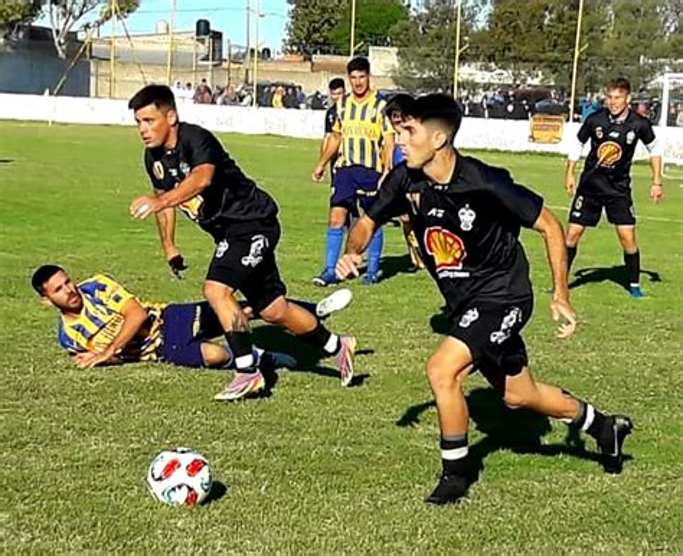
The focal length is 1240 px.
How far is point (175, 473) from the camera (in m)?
5.410
